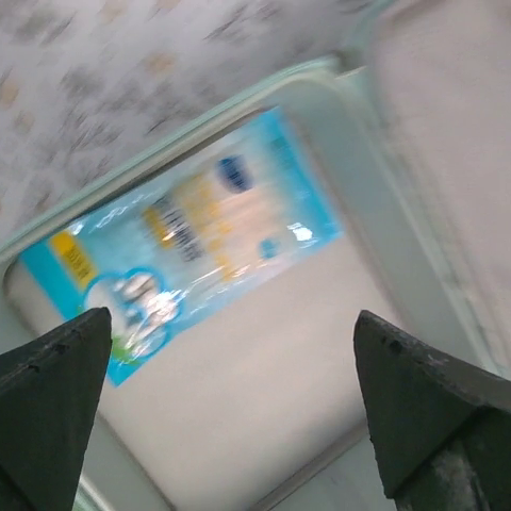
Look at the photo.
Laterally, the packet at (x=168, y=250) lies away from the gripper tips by 3.7 cm left.
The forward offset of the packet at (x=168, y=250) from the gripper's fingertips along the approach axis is 9.5 cm.
